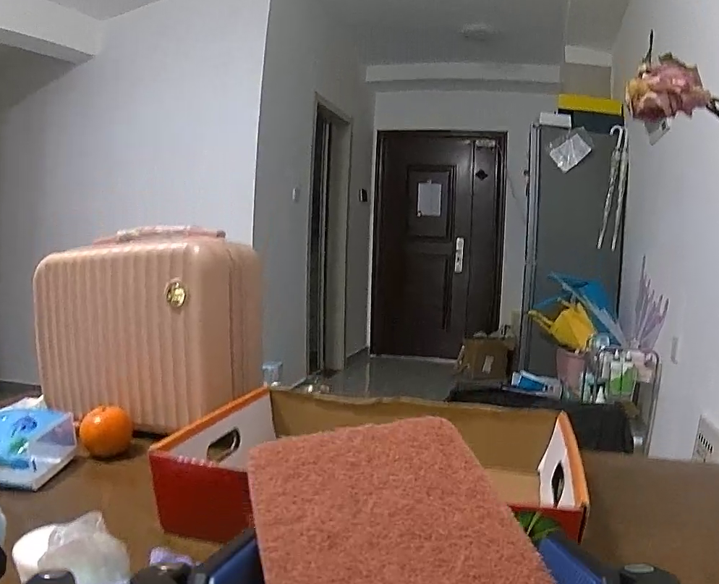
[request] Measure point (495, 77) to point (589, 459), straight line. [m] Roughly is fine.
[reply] Estimated: 4.38 m.
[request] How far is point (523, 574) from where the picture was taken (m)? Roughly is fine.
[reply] Close to 0.10 m.
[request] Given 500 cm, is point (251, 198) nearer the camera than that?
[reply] yes
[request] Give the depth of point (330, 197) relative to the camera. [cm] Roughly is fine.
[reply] Depth: 420 cm.
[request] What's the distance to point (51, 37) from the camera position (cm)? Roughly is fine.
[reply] Roughly 277 cm.
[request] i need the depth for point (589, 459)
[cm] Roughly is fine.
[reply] 55 cm, roughly.
